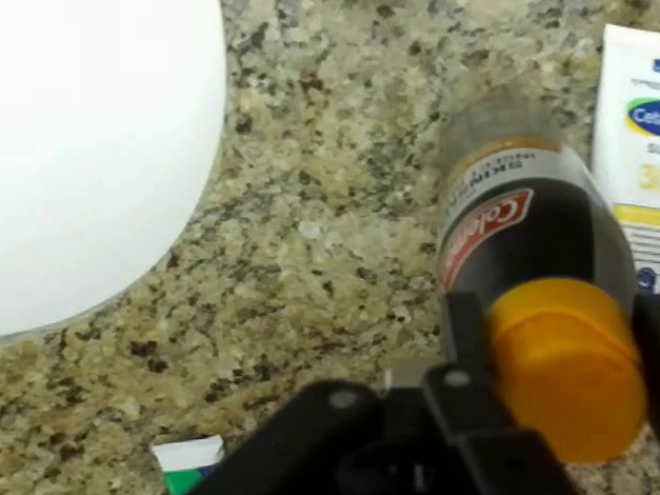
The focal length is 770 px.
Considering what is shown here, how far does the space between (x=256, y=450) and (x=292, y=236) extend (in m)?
0.266

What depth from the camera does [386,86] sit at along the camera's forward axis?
34.5 cm

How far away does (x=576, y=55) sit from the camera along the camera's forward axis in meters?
0.334

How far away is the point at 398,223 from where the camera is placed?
1.198ft

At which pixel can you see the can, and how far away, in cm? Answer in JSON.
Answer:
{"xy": [538, 232], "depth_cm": 17.5}

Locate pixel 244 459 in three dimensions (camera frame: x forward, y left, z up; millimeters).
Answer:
(106, 11, -29)

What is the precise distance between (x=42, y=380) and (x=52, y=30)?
172 millimetres

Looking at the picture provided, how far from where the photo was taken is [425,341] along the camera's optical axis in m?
0.385

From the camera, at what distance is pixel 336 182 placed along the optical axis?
0.361 metres

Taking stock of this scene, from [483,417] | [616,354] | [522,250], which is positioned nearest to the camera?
[483,417]

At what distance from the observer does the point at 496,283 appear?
0.165 m

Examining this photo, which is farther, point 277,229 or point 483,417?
point 277,229

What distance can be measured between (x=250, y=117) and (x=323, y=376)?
5.29 inches

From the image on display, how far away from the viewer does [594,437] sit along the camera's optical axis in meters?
0.143

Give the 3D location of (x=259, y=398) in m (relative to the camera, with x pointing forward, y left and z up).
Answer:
(0.402, 0.035, -0.077)

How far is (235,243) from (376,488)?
0.265 metres

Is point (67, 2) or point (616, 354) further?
point (67, 2)

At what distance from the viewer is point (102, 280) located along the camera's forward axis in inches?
15.31
